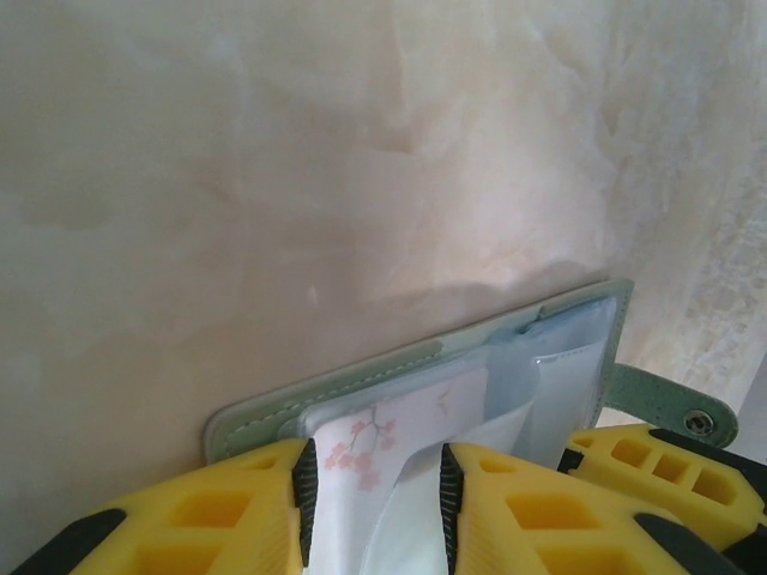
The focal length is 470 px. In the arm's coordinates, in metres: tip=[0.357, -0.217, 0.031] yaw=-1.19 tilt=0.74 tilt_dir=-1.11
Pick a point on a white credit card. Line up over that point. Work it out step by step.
White credit card: at (396, 425)
Spot straight below the gripper: (343, 434)
Gap right in the image ≈ 0.015 m
Gap up in the image ≈ -0.005 m
Image right, in the arm's axes = (cos(yaw), sin(yaw)) = (cos(-1.19), sin(-1.19)) = (0.372, -0.928)
Image up, in the arm's axes = (-sin(yaw), cos(yaw)) = (0.928, 0.372)
Move = gap right · image right + gap up · image up = 0.015 · (0.372, -0.928) + (-0.005) · (0.928, 0.372) = (0.001, -0.016) m
Goal = tip + move = (0.357, -0.217) + (0.001, -0.016) = (0.358, -0.233) m
Distance to move = √(0.001² + (-0.016)²) = 0.016 m
Lined up before the move (within 0.02 m)? 0.016 < 0.02, so yes
